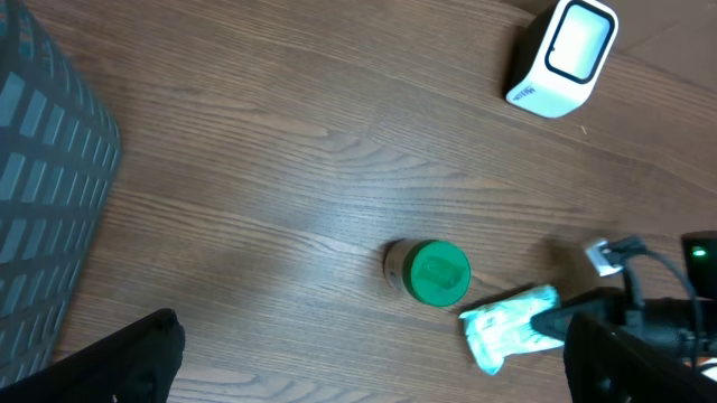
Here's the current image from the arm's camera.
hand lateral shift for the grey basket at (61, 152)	7.7 inches left
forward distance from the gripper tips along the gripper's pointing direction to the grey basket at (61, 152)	6.1 inches
